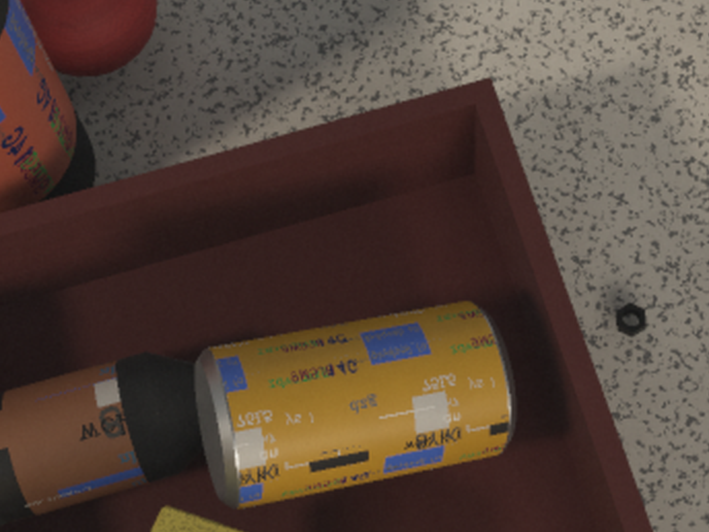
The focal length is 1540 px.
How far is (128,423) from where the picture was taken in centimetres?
65.2

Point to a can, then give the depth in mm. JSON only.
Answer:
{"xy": [353, 403], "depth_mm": 610}

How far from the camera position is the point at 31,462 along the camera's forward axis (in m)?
0.650

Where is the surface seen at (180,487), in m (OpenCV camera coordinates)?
(-0.078, 0.099, 0.695)

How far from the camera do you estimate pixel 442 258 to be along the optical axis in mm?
727

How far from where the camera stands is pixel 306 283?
2.386 ft

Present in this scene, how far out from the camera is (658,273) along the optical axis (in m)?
0.719

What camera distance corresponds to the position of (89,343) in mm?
724

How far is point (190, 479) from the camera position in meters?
0.696

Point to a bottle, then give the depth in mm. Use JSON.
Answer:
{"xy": [69, 438], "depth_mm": 651}

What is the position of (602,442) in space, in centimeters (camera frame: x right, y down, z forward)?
(9.9, 7.0, 61.5)

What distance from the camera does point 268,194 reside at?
0.703 meters
